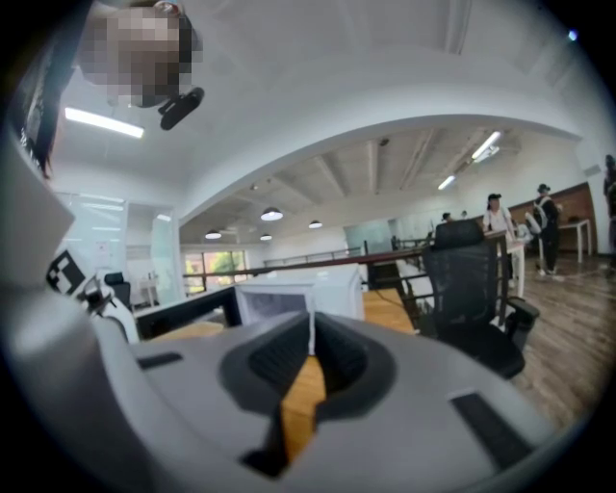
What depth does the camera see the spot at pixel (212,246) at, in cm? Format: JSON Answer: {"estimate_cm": 512.6}
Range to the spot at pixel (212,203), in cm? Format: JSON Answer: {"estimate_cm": 212.6}
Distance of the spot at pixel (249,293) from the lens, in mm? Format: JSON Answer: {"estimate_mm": 535}
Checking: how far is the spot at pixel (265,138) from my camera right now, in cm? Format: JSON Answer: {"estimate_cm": 154.6}
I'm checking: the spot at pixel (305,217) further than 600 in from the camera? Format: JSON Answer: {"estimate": false}
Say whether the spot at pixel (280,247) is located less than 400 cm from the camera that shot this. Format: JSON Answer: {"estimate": false}
